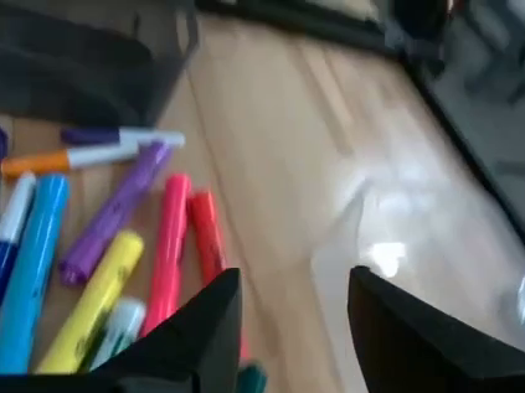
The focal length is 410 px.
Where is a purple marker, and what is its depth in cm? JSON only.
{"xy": [76, 267], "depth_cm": 21.5}
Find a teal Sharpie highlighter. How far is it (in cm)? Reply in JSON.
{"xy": [8, 357], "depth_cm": 18.0}
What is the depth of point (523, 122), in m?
3.232
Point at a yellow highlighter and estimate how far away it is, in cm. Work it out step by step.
Pixel: (85, 322)
Edges: (81, 299), (107, 315)
Size in pixels = √((107 − 81)² + (315 − 299)²) = 31 px
Actual size ≈ 1.6 cm
Distance from the camera = focal length × actual size ÷ size in pixels = 410 × 1.6 ÷ 31 = 21.2 cm
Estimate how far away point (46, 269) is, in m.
0.211
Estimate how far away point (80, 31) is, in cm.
34.4
